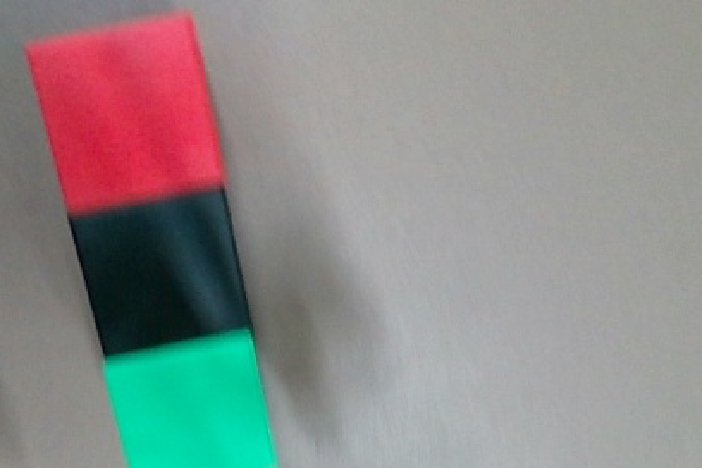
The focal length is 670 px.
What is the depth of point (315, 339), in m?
0.194
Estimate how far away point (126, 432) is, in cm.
15.0
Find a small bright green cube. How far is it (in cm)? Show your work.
Position in the image: (188, 396)
Edge pixels: (121, 430), (263, 402)
Span in pixels = sqrt((263 - 121)^2 + (430 - 402)^2) = 145 px
Physical span ≈ 3.3 cm
Distance = focal length * physical span / span in pixels = 670 * 3.3 / 145 = 15.2 cm
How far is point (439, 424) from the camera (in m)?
0.203
